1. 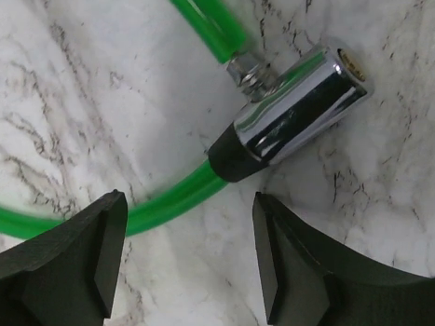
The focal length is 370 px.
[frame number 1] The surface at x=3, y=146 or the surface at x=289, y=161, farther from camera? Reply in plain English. The surface at x=3, y=146 is the farther one.
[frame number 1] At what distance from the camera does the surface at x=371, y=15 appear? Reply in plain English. 10.8 centimetres.
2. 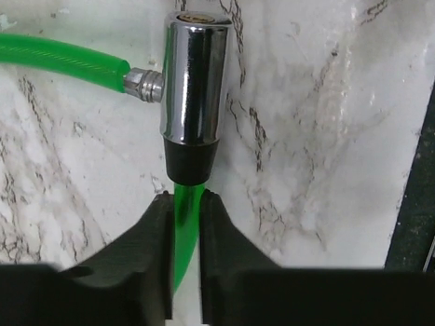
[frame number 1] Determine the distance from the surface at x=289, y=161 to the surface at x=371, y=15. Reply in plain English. I get 5.8 centimetres.
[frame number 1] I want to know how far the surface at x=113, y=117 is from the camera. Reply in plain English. It's roughly 15.5 centimetres from the lens.
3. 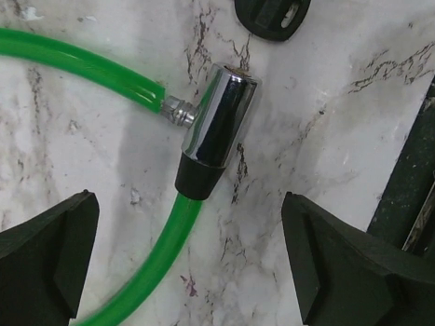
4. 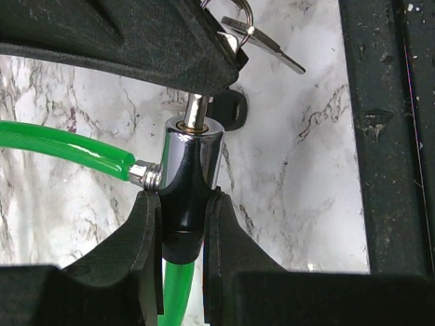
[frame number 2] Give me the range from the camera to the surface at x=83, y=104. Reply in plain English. About 16.0 centimetres from the camera.
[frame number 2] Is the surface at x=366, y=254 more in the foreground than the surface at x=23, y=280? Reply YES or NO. NO
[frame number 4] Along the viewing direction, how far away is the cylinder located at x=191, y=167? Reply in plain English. 12.5 centimetres from the camera.
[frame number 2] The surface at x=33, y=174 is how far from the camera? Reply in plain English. About 17.9 centimetres from the camera.
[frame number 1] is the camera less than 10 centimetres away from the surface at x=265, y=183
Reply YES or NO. NO
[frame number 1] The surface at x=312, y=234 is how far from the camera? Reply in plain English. Approximately 10.0 centimetres.
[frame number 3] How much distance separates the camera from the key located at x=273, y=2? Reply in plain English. Close to 14.4 centimetres.
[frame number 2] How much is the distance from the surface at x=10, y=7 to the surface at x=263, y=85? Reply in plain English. Around 10.8 centimetres.
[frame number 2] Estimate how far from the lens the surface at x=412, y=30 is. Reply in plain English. Around 13.8 centimetres.
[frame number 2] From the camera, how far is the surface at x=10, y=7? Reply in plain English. Somewhere near 14.4 centimetres.
